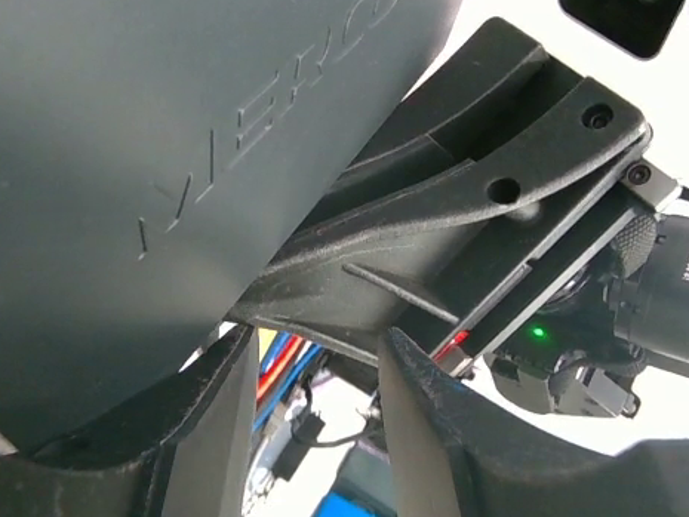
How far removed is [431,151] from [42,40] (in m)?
0.136

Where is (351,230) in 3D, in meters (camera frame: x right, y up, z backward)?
(0.002, 0.007, -0.146)

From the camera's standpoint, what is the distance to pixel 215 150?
3.09 inches

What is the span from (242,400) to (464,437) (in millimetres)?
53

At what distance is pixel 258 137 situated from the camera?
0.091 metres

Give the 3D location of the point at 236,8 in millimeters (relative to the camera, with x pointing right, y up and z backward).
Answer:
(-12, 28, -65)

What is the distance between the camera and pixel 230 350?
0.383ft

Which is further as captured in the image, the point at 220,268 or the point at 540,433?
the point at 220,268

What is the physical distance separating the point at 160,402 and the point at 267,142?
0.045 m

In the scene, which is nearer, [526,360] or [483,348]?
[483,348]

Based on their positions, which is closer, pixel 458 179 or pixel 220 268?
pixel 220 268

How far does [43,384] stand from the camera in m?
0.071

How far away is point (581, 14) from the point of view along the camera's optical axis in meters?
0.192

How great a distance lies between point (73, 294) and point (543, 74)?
155mm

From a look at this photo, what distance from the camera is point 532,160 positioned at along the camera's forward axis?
0.510 ft

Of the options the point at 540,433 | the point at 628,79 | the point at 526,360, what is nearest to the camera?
the point at 540,433

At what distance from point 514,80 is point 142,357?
13.4 cm

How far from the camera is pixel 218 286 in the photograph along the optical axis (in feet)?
0.371

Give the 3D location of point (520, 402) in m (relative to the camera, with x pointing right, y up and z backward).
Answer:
(0.089, -0.073, -0.296)

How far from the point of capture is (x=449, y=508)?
0.064 meters

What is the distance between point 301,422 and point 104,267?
57.3cm

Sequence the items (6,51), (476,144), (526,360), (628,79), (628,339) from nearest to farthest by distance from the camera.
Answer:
1. (6,51)
2. (476,144)
3. (628,339)
4. (526,360)
5. (628,79)

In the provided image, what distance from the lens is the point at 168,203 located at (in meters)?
0.074
